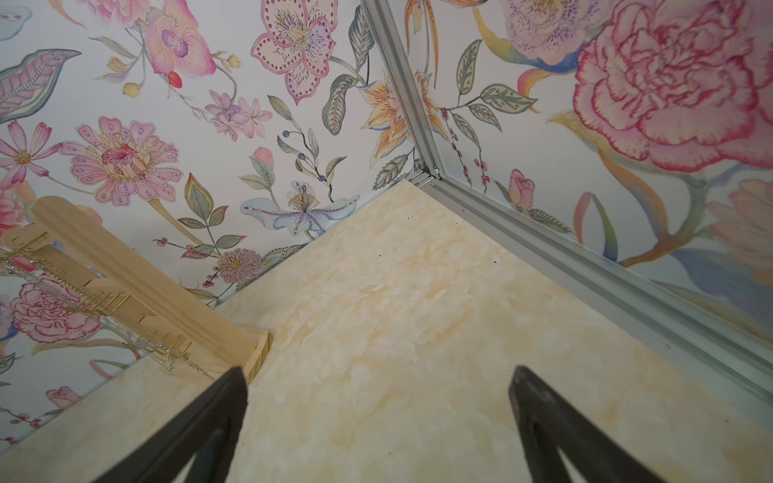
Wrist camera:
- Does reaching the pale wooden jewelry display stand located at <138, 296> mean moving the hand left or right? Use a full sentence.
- The side of the gripper that the pale wooden jewelry display stand located at <138, 296> is on is the left.
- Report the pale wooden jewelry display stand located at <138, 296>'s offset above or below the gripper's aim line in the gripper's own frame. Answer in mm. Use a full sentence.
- For the arm to point straight at the pale wooden jewelry display stand located at <138, 296>, its up/down shift in the gripper's own frame is 105 mm down.
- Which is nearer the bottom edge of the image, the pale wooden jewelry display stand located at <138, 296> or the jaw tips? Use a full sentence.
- The jaw tips are closer to the bottom edge than the pale wooden jewelry display stand located at <138, 296>.
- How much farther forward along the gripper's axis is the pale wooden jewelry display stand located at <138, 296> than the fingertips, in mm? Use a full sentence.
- Measured along the approach axis, the fingertips are short of the pale wooden jewelry display stand located at <138, 296> by 172 mm.
